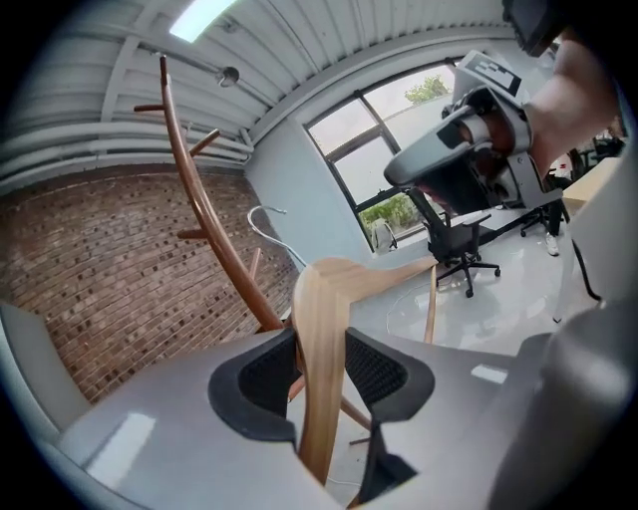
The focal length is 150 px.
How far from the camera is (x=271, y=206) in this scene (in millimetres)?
2187

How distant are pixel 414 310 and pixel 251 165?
9.439ft

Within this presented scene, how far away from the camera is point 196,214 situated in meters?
0.206

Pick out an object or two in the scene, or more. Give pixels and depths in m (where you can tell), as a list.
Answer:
- coat stand [204,209]: 0.209 m
- hanger [322,319]

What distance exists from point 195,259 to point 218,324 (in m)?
0.611

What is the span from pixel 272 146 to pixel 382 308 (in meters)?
2.580

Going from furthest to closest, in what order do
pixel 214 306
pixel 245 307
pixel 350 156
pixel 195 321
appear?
pixel 350 156 → pixel 245 307 → pixel 214 306 → pixel 195 321

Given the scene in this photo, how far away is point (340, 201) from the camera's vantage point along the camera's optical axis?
1.875 metres

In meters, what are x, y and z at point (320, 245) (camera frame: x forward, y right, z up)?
(2.147, 0.030, 0.116)

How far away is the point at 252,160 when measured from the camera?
6.700 feet

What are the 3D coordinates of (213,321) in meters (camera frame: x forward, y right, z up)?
(1.070, -0.895, -0.582)

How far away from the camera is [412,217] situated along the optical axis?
1855 mm

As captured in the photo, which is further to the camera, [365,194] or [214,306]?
[365,194]

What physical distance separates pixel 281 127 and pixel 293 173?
737mm

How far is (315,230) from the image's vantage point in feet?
6.896

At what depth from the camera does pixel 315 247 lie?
7.152ft

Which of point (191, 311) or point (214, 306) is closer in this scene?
point (191, 311)

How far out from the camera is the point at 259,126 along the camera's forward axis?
65.97 inches
